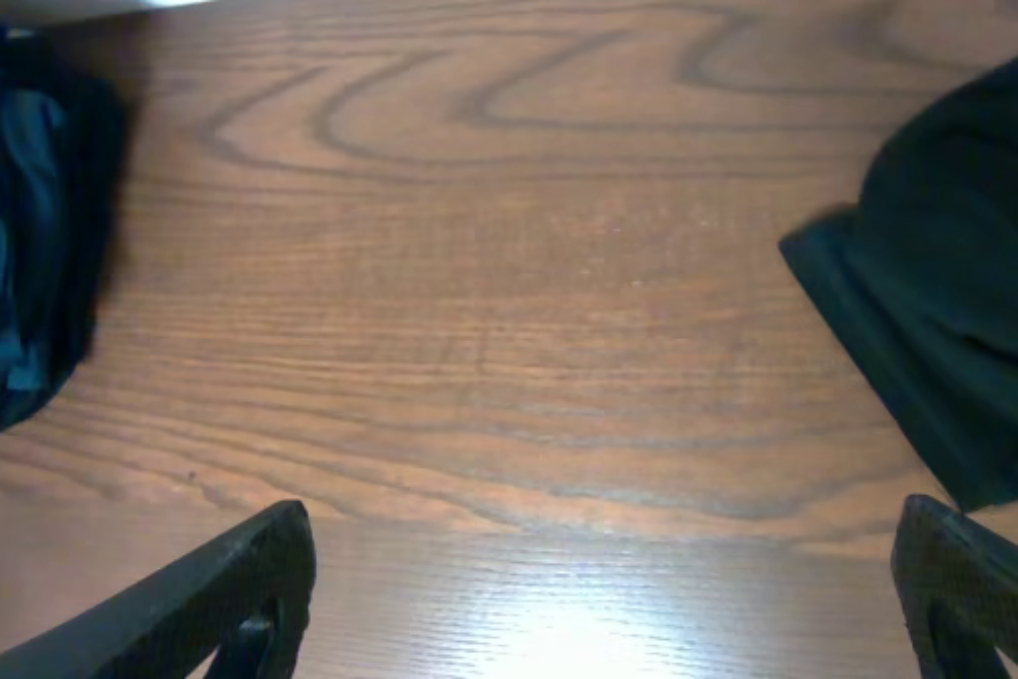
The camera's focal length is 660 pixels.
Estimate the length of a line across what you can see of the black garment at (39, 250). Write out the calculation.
Real size ≈ 24.8 cm
Opposite edges: (39, 39), (39, 406)
Size in pixels = 406 - 39 = 367 px
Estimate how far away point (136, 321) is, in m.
0.439
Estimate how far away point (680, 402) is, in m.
0.344
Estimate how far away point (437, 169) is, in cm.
40.4
